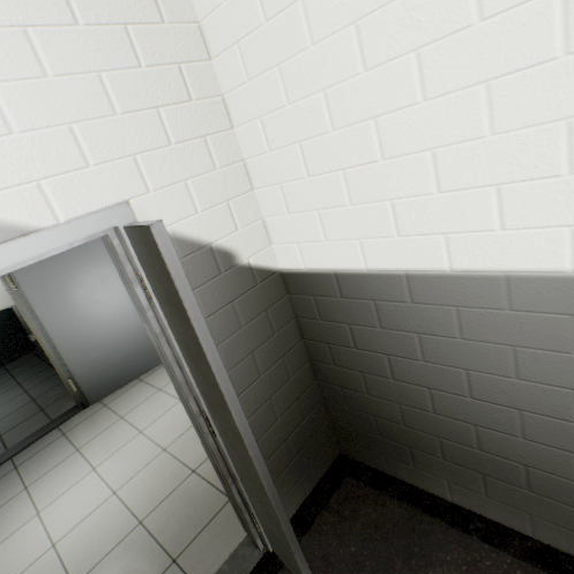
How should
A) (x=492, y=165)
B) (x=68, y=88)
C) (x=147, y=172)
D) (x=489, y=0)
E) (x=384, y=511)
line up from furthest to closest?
(x=384, y=511), (x=147, y=172), (x=68, y=88), (x=492, y=165), (x=489, y=0)

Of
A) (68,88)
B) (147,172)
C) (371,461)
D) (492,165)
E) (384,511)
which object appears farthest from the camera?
(371,461)

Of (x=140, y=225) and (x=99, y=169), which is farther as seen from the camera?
(x=99, y=169)

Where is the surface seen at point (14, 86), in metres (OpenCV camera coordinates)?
(-0.96, -0.71, 1.27)

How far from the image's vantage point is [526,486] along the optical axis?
6.00 feet

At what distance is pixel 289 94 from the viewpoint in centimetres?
166

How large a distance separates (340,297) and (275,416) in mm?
857

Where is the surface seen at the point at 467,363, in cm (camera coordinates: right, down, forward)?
(82, 35, 172)

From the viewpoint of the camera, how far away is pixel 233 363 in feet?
6.66

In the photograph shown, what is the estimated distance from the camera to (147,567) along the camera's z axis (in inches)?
93.9

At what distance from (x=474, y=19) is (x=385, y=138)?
44cm

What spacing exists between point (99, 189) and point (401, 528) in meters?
2.39

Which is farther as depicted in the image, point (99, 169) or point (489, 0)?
point (99, 169)

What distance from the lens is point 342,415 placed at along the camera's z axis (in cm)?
254

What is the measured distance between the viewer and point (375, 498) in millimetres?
2379

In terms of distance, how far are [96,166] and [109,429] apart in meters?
3.39

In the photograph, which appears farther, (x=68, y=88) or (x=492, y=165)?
(x=68, y=88)

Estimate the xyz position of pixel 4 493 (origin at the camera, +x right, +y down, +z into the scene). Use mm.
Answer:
(-2711, 1976, 3469)

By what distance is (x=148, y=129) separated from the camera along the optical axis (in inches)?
64.1

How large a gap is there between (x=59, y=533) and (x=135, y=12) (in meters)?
3.54

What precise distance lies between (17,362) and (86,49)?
7.31 m

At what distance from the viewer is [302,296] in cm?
224

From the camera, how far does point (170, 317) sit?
5.25ft
